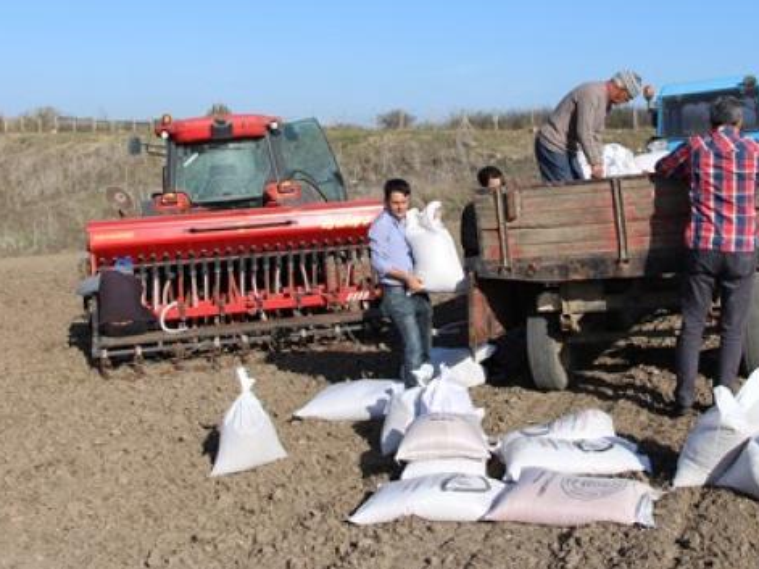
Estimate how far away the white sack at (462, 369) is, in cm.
780.9
